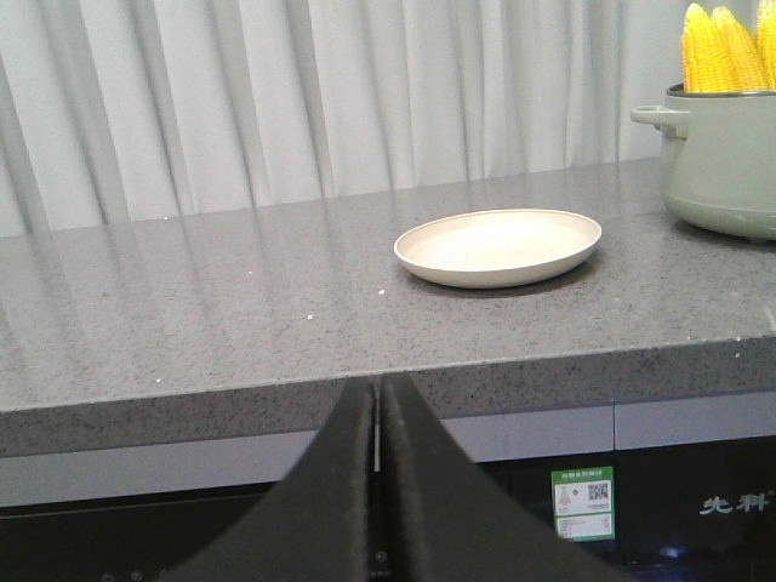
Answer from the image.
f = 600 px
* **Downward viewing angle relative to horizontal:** 21 degrees
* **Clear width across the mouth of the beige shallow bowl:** 18.7 cm
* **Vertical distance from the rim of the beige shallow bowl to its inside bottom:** 2.2 cm
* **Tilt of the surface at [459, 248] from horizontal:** 8 degrees
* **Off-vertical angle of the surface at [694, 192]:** 0 degrees
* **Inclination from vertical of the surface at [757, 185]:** 3 degrees
